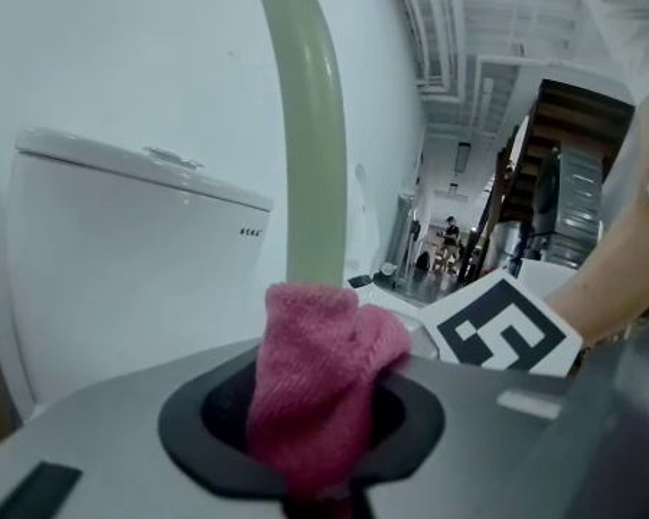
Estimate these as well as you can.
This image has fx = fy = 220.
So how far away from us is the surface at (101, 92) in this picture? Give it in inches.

~7.3 inches

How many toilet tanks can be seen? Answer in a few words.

One toilet tank

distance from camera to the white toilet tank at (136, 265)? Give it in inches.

~7.8 inches

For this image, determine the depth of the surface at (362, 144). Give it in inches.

~44.3 inches

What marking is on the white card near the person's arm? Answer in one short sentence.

It has a black and white square marker pattern, like a fiducial tag.

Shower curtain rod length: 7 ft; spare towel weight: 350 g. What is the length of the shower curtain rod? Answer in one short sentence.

The shower curtain rod is 7 ft long.

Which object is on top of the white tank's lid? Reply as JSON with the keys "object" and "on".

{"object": "metal flush button", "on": "white tank's lid"}

